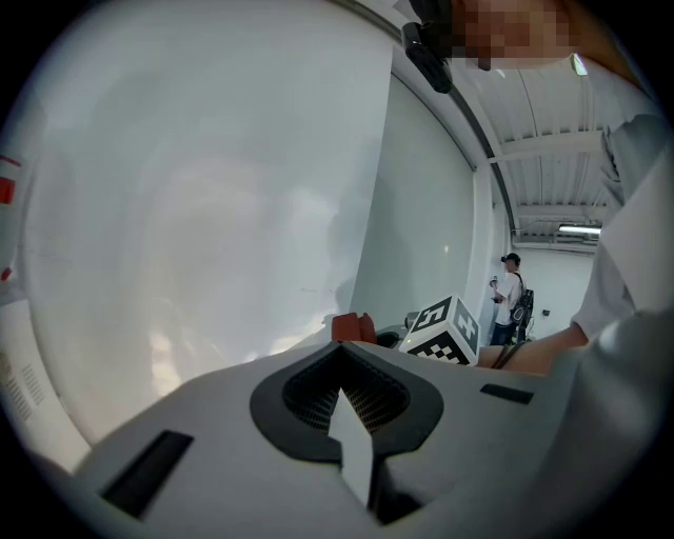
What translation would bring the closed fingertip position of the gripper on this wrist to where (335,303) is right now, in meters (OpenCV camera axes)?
(-0.017, 0.045, 0.312)

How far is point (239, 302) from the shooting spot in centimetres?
30.7

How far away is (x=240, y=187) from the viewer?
0.941 ft

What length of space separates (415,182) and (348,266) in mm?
763

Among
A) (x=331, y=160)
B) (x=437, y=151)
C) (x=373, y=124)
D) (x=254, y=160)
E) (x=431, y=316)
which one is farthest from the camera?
(x=437, y=151)

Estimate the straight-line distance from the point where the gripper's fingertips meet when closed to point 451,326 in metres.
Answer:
0.103

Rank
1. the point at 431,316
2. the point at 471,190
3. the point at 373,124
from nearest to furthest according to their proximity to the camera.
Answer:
the point at 431,316 → the point at 373,124 → the point at 471,190

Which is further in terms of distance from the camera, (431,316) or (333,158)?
(333,158)

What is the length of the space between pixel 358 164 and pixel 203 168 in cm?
40.0

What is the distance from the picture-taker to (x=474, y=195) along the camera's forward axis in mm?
1537

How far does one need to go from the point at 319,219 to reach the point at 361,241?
13.8 cm

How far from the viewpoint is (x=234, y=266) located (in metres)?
0.297

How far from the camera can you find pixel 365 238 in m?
0.646

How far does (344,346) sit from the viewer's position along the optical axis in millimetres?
100

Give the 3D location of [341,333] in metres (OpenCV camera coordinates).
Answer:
(0.006, 0.119, 0.274)

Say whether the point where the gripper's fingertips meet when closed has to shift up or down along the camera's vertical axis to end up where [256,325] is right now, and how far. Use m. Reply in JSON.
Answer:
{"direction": "down", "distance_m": 0.080}

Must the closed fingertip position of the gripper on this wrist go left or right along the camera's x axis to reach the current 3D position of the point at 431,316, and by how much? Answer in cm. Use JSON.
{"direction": "right", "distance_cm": 10.5}

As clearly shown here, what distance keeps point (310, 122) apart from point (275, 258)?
1.250 feet

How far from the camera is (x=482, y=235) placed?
1432 mm

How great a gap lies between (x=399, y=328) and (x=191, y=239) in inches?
17.17

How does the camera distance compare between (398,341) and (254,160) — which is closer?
(398,341)

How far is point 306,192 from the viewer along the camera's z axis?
358mm

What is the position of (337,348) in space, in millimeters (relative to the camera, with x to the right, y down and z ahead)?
(-1, 55, 99)

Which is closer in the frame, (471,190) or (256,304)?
(256,304)

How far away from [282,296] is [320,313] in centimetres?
11.0

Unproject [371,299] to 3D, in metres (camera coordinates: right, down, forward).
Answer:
(0.145, 0.143, 0.689)

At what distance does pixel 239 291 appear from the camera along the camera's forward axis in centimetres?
30.6
